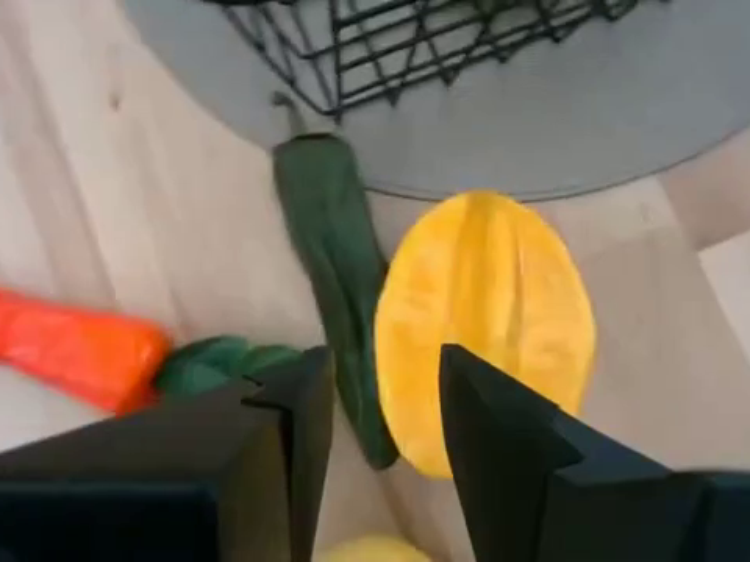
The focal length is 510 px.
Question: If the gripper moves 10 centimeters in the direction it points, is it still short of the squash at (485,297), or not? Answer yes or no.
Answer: no

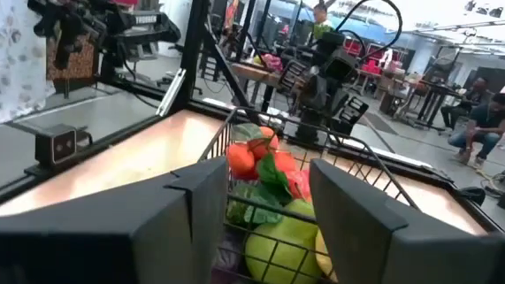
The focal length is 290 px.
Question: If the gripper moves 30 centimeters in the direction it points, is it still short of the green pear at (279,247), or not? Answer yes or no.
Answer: no

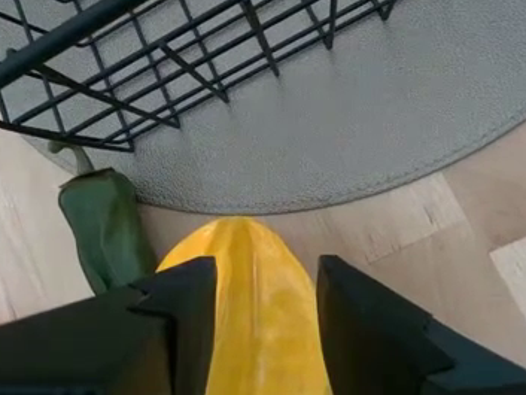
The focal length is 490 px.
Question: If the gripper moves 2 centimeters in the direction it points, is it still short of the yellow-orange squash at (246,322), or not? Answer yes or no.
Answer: yes

